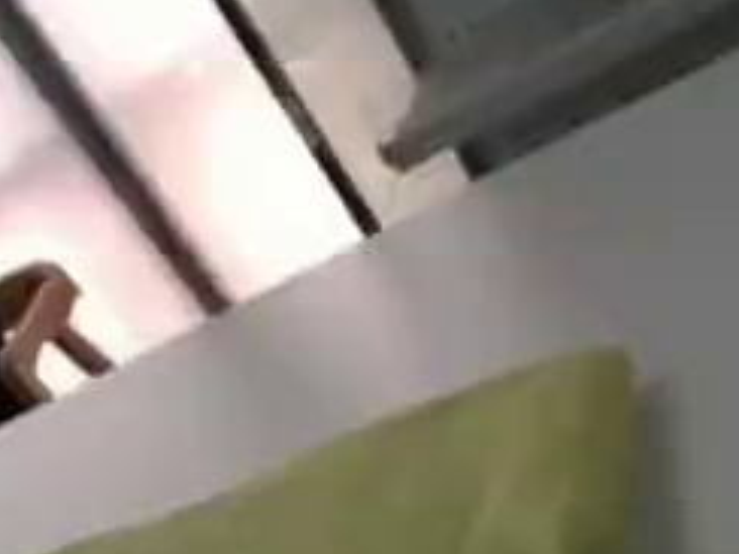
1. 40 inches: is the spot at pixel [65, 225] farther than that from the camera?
Yes.
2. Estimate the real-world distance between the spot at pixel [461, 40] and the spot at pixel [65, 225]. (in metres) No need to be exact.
~1.00 metres.
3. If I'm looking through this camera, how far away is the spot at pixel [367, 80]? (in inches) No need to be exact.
~68 inches.
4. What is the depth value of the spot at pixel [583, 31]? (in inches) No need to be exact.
~43 inches.
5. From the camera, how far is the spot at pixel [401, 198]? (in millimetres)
~1799 millimetres.
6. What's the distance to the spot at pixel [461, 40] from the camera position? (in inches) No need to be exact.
~56 inches.
